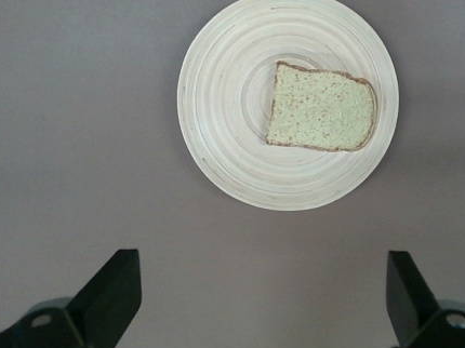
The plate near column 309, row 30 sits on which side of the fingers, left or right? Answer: right
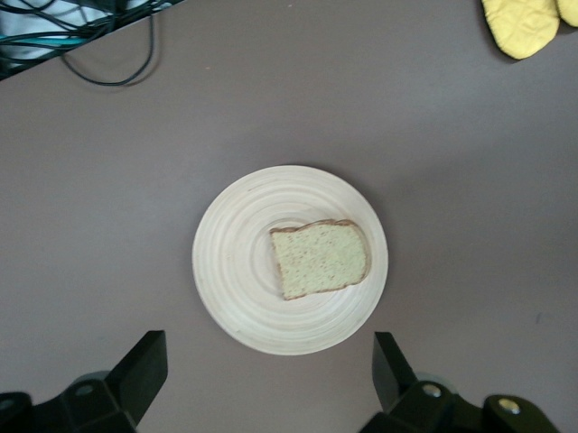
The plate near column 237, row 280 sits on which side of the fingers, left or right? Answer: left
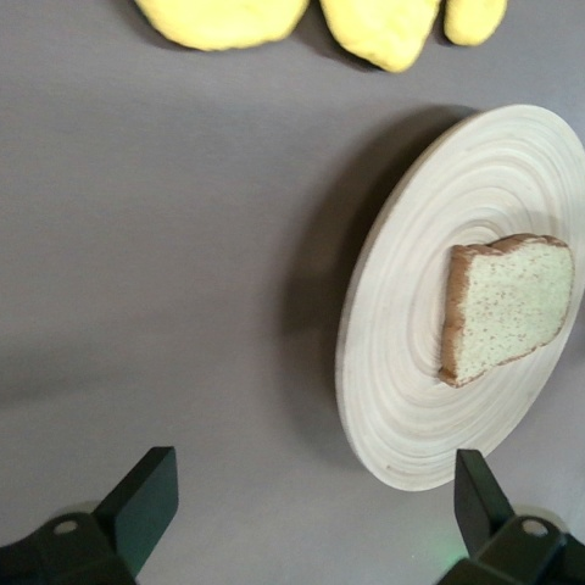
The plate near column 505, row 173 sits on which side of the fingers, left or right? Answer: right
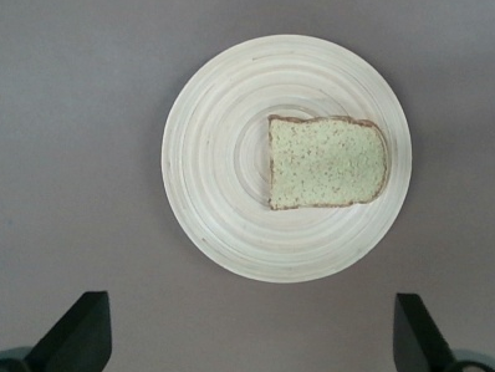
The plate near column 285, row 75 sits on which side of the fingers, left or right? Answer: right
